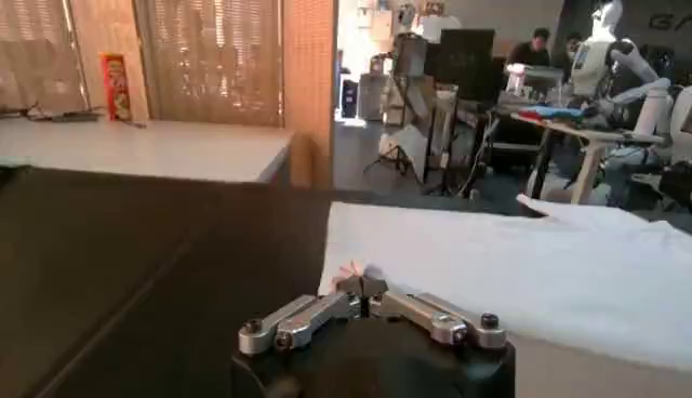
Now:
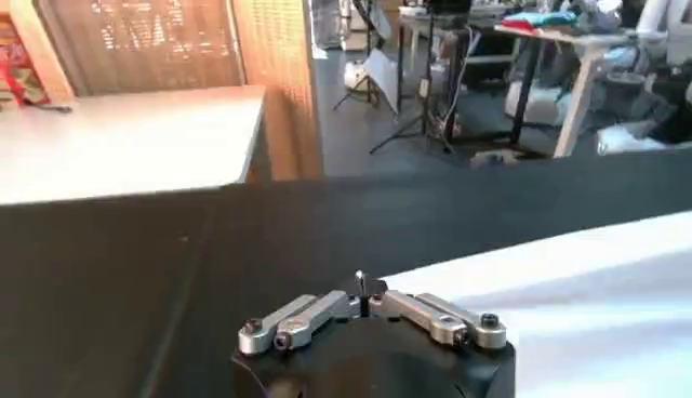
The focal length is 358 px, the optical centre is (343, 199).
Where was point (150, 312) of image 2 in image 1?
[176, 235]
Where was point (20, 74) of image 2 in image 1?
[118, 97]
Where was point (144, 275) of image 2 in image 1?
[176, 218]
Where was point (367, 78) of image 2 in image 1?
[397, 148]
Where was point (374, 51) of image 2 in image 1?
[409, 126]
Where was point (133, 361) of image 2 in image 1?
[160, 253]
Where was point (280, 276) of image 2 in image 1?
[264, 231]
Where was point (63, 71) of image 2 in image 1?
[146, 101]
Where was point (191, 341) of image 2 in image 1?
[197, 250]
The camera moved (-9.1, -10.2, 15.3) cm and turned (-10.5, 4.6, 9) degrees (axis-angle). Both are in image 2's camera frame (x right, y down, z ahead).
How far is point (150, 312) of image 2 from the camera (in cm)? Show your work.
Same point in image 1: (176, 235)
Lens distortion: small
Corrected for the turn = (176, 235) rotated by (10.5, -4.6, -9) degrees = (144, 198)
Parallax in y = 198 - 312 = -114 px
Pixels from centre = 198 - 199 = -1 px
Depth = (focal length * move down - pixels from centre * move ahead) / parallax = (358 * (-10.2) - (-1) * 15.3) / (-114) = (-3651.6 - (-15.3)) / (-114) = -3636.3 / (-114) = 31.9 cm
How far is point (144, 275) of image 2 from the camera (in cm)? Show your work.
Same point in image 1: (176, 218)
Lens distortion: small
Corrected for the turn = (176, 218) rotated by (10.5, -4.6, -9) degrees = (140, 181)
Parallax in y = 181 - 275 = -94 px
Pixels from centre = 181 - 199 = -18 px
Depth = (focal length * move down - pixels from centre * move ahead) / parallax = (358 * (-10.2) - (-18) * 15.3) / (-94) = (-3651.6 - (-275.4)) / (-94) = -3376.2 / (-94) = 35.9 cm
